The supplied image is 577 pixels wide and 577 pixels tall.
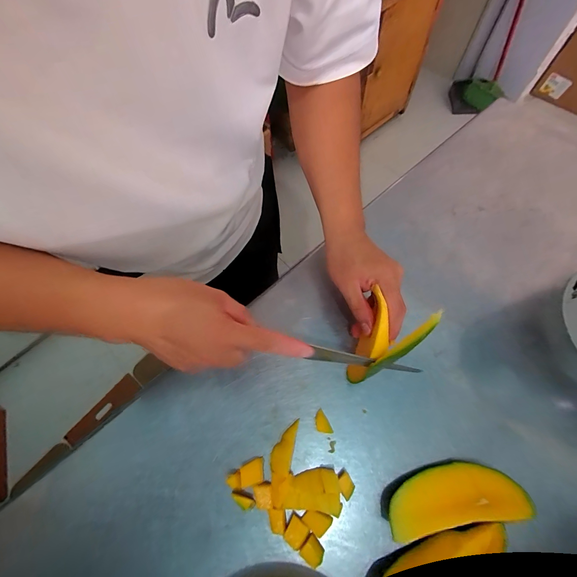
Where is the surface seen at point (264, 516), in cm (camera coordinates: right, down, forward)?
(-2.4, 22.9, 28.6)

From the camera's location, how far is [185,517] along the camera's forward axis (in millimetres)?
287

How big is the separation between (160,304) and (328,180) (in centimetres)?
21.0

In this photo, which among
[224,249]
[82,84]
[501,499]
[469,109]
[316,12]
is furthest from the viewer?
[469,109]

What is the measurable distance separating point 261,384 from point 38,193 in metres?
0.270

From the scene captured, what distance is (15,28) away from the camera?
126 millimetres

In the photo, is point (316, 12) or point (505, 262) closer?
point (316, 12)

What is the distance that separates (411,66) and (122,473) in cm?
181.4

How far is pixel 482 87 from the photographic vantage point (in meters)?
1.538

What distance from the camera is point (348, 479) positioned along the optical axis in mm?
292

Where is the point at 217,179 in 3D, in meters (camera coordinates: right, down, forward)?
(-0.068, -0.105, 0.273)

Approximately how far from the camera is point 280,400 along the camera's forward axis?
13.23 inches

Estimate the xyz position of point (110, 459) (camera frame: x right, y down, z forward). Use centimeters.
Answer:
(-19.3, 18.6, 30.9)

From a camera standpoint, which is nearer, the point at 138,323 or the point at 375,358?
the point at 138,323

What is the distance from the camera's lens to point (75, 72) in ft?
0.482

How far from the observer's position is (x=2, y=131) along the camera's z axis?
0.470 feet

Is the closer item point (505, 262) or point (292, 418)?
point (292, 418)

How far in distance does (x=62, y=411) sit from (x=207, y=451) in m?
1.146

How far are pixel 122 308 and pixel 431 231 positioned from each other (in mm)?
412

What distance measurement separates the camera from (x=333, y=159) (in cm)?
30.1

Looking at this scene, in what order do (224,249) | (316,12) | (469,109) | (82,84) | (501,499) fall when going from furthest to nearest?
(469,109)
(224,249)
(501,499)
(316,12)
(82,84)

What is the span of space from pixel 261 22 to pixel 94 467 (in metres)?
0.435

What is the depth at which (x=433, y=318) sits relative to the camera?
0.772ft
